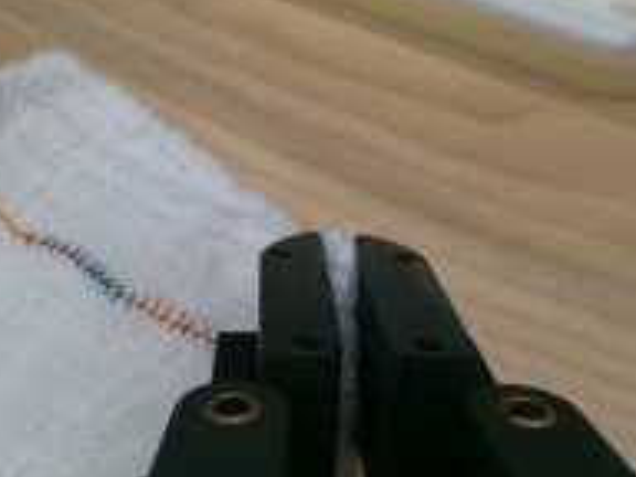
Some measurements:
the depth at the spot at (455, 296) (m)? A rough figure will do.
0.14 meters.
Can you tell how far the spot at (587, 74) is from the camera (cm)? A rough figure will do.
18 centimeters.
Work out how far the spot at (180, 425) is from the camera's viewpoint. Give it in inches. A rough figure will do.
3 inches.
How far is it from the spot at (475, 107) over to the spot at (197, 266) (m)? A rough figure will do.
0.09 meters.
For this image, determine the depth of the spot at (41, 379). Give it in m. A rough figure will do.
0.11 meters.
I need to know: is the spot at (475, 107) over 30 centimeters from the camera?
No.
